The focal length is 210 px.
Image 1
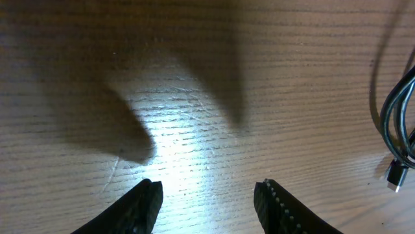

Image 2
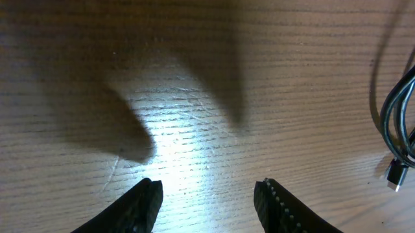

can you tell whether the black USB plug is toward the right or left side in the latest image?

right

